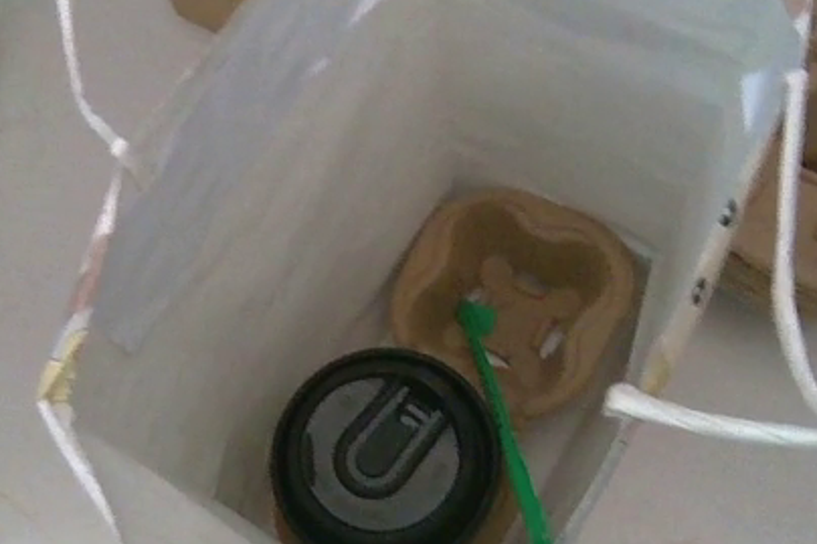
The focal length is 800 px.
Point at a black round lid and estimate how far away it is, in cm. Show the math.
Position in the image: (387, 456)
Opposite edges: (285, 411), (487, 512)
Apparent size = √((487 - 285)² + (512 - 411)²) = 226 px
Physical size ≈ 8.6 cm
Distance from the camera = focal length · physical size / apparent size = 800 · 8.6 / 226 = 30.4 cm
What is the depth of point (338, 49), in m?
0.254
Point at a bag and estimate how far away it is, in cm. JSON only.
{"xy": [571, 33], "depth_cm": 27.8}
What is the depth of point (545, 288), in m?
0.423
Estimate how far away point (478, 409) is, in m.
0.302
